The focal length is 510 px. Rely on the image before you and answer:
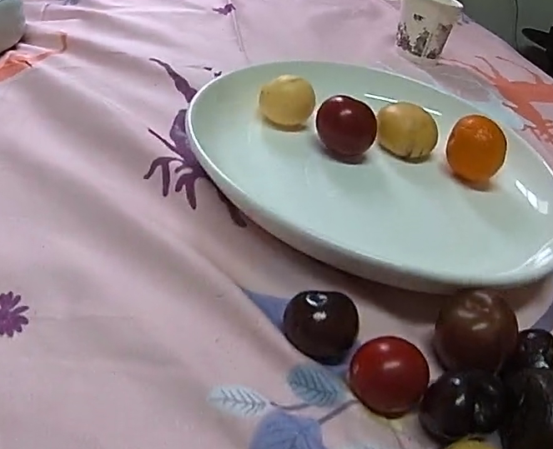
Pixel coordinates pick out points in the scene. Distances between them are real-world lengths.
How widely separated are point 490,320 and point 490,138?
0.166 metres

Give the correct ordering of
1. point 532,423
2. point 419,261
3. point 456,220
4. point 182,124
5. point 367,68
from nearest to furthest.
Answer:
point 532,423, point 419,261, point 456,220, point 182,124, point 367,68

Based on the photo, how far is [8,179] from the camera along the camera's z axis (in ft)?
0.959

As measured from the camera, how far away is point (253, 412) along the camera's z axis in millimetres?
189

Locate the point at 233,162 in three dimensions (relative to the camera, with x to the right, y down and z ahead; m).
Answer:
(-0.025, -0.038, 0.313)

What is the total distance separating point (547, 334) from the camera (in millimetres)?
223

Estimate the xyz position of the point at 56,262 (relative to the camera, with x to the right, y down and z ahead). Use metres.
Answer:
(-0.110, 0.017, 0.241)

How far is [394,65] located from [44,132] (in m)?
0.367

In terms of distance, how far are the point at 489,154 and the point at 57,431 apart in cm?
30.8

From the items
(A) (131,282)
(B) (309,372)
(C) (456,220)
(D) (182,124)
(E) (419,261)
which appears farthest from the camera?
(D) (182,124)

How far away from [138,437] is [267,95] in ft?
0.808

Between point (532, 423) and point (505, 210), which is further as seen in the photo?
point (505, 210)

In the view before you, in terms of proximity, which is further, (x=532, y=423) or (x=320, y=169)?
(x=320, y=169)

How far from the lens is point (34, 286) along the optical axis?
0.227 metres

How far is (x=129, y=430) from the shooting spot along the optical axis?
176 mm

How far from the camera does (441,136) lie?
0.395 meters

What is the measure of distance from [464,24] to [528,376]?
69.2cm

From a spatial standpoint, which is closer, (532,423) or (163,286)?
(532,423)

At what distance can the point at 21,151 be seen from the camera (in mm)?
320

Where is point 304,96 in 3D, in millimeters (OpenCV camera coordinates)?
(21, -89, 349)

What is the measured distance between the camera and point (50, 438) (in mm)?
167

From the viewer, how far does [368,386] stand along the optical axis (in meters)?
0.192

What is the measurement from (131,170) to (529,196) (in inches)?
10.67
